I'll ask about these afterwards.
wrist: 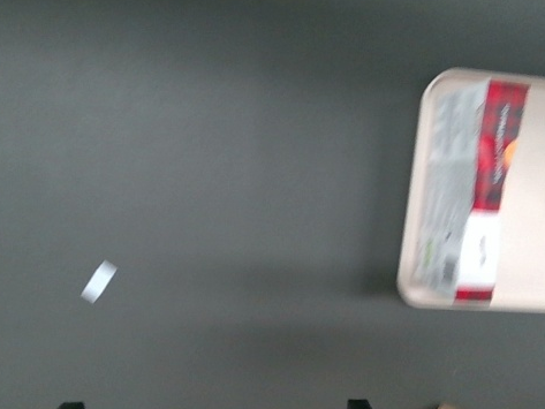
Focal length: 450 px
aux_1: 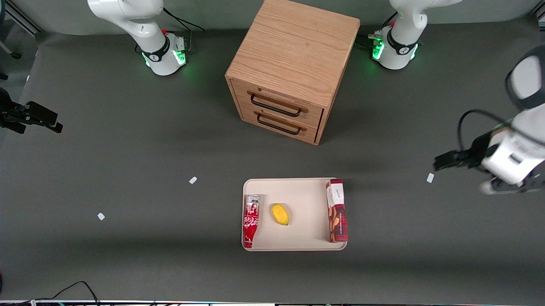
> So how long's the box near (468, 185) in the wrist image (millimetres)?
206mm
